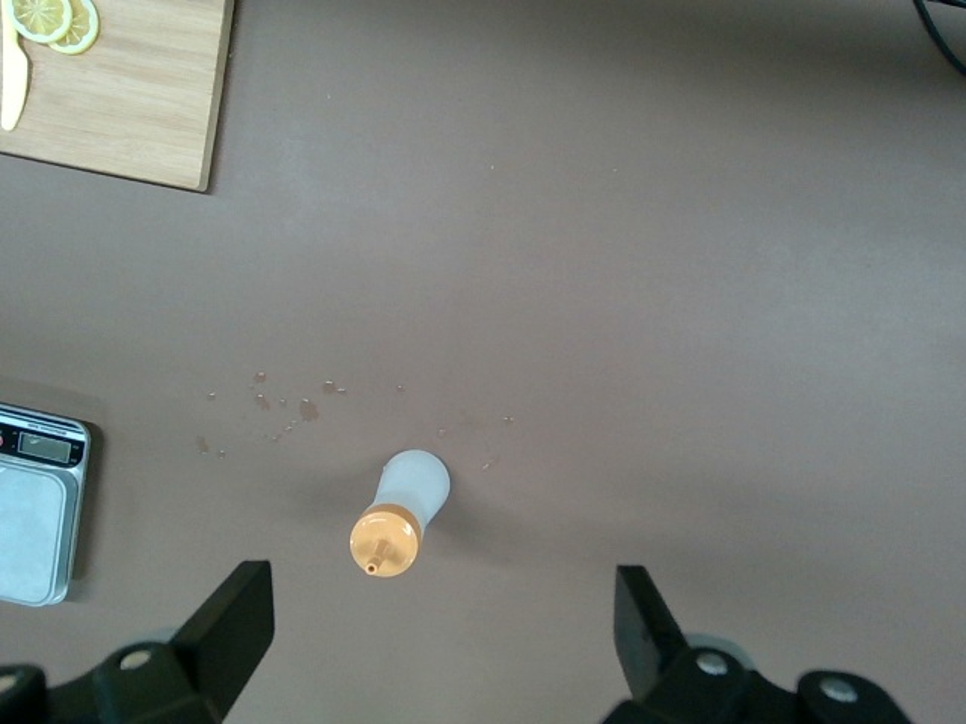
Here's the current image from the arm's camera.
Seen from the wrist camera, the bottle at 414,483 is offset from the fingertips by 5.2 cm to the left.
The scene depth at the bottle at 414,483 is 53.2 cm.
